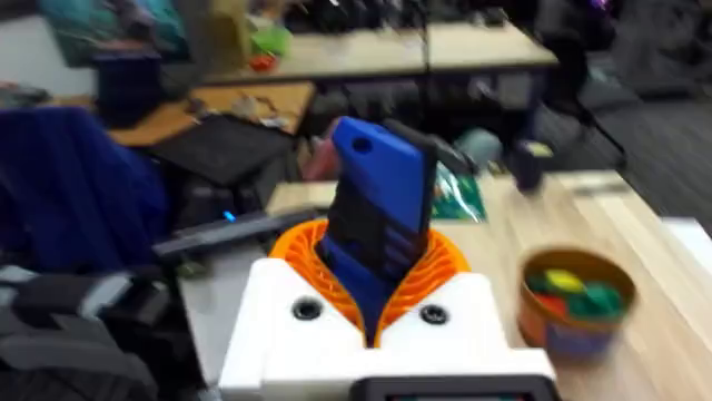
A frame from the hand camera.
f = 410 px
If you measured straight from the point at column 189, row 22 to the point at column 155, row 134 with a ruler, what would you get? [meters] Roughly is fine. about 0.5 meters
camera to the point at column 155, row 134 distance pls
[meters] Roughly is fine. about 1.6 meters
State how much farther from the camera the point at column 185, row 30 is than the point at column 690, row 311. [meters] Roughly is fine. about 1.2 meters
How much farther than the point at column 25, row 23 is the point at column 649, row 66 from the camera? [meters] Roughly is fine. about 1.3 meters
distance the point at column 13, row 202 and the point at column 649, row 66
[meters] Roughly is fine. about 4.3 meters
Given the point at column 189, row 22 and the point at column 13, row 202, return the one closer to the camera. the point at column 13, row 202
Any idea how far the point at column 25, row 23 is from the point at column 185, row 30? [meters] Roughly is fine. about 1.1 meters
